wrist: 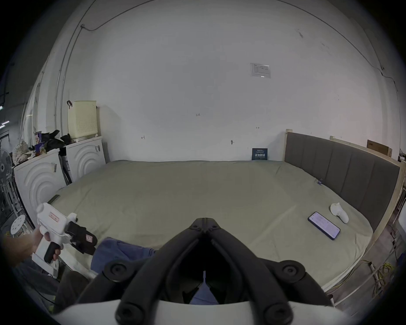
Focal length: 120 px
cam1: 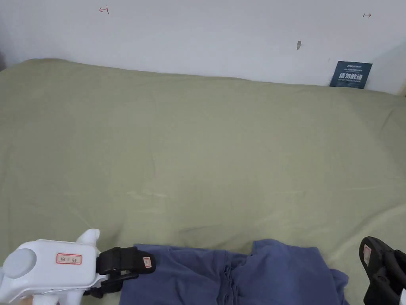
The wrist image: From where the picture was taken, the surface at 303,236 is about 29.9 centimetres away.
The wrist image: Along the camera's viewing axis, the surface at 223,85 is 108.0 centimetres out.
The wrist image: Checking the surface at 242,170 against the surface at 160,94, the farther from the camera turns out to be the surface at 160,94.
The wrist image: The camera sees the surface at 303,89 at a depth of 96.4 centimetres.
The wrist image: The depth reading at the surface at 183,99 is 115.5 centimetres.
